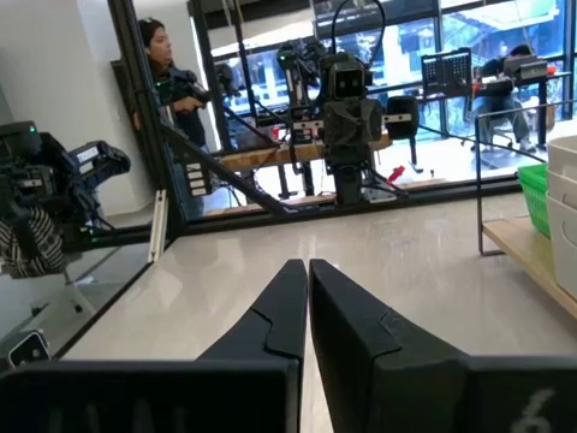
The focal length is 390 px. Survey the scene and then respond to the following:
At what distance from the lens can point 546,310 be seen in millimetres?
389

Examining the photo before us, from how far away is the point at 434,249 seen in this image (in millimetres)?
556

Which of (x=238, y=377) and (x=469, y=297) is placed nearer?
(x=238, y=377)

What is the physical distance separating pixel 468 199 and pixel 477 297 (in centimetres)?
33.8

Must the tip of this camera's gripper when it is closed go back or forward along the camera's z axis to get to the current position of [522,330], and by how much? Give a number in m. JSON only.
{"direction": "forward", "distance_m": 0.261}

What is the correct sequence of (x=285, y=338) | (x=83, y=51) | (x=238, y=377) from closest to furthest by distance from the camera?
(x=238, y=377)
(x=285, y=338)
(x=83, y=51)

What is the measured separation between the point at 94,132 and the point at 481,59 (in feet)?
10.125

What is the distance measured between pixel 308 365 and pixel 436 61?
285.8 cm

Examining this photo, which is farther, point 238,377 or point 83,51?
point 83,51

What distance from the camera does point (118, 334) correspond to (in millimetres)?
482

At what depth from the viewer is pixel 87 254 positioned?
80.4cm

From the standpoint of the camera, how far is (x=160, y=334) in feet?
1.528

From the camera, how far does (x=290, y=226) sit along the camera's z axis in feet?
2.446

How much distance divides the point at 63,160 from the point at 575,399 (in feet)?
2.785

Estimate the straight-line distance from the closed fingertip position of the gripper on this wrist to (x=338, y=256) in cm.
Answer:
48.5

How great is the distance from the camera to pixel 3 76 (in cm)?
312.2

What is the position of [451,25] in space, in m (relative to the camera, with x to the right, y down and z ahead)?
(1.198, -1.405, 2.921)

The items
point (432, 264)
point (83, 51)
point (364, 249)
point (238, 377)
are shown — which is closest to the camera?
point (238, 377)

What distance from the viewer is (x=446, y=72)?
2.761 metres

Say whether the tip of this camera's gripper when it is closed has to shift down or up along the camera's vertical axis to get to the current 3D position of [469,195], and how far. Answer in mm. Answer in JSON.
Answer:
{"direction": "up", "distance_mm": 57}

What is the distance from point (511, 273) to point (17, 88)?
12.510 feet

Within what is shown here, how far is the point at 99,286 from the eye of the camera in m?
0.634

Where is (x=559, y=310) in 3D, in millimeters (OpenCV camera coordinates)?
(263, 92, 386)

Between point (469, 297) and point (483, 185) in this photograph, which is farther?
point (483, 185)

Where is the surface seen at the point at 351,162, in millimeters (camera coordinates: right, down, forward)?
(114, -97, 722)

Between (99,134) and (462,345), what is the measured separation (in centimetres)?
339.7

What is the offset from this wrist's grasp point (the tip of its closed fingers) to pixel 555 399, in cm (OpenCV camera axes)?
(1.8, -0.2, -7.1)
